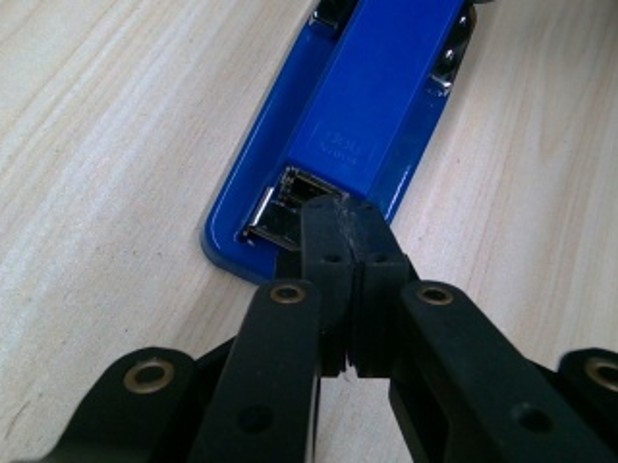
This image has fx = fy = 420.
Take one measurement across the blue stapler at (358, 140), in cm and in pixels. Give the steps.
Real size ~ 5.5 cm
Opposite edges: (269, 96), (415, 169)
Size in the image = sqrt((415 - 269)**2 + (169 - 96)**2) = 163 px
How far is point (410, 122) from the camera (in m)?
0.147
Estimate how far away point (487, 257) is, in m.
0.143
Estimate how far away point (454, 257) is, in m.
0.141
